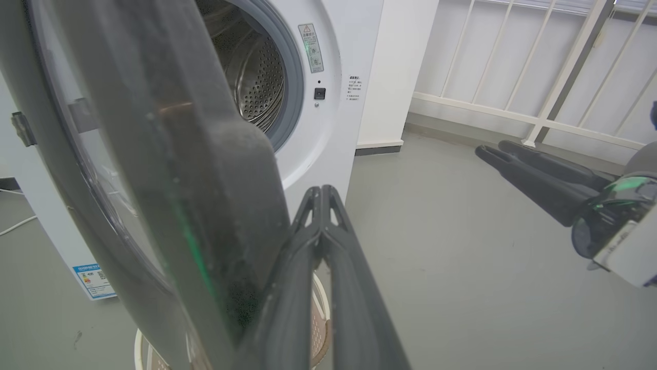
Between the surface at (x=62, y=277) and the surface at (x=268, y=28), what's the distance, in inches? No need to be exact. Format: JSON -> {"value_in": 31}
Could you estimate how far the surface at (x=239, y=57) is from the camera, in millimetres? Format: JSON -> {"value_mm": 740}
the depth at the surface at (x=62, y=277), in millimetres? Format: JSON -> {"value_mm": 604}
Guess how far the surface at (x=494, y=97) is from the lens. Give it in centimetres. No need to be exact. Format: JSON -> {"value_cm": 165}
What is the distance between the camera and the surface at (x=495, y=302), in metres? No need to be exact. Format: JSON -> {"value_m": 0.68}
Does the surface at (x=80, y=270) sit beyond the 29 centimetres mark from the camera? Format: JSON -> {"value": true}
